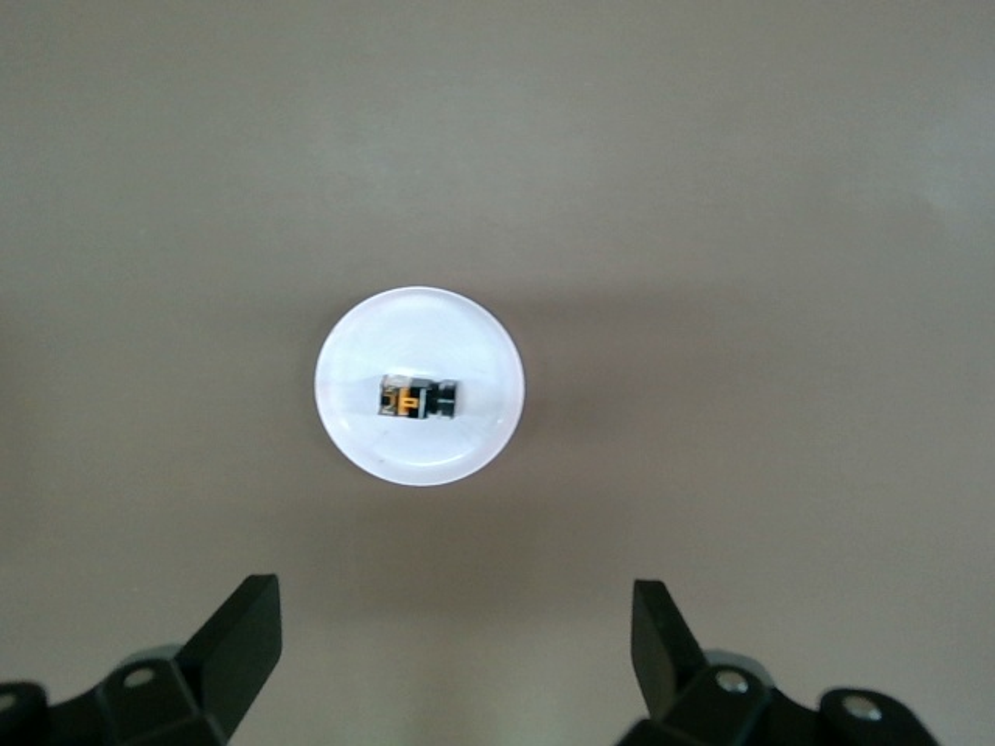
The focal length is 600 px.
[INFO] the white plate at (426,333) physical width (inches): 7.3
